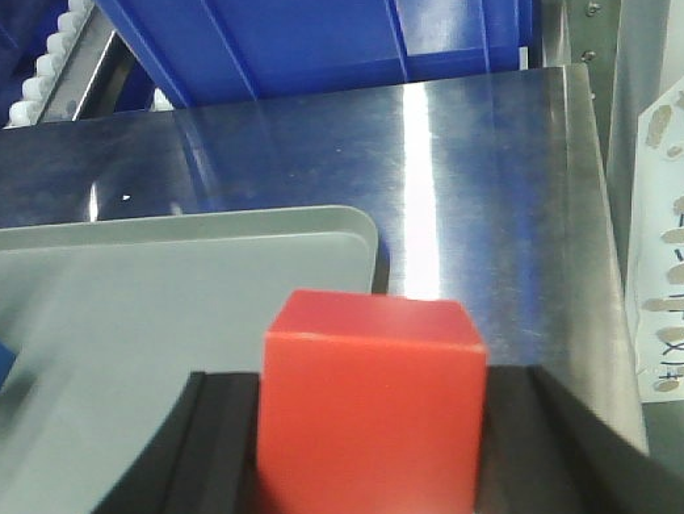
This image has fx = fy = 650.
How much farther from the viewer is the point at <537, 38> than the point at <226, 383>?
400mm
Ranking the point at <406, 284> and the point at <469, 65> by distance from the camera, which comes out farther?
the point at <469, 65>
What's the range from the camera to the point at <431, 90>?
493mm
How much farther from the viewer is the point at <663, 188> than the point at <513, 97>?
333mm
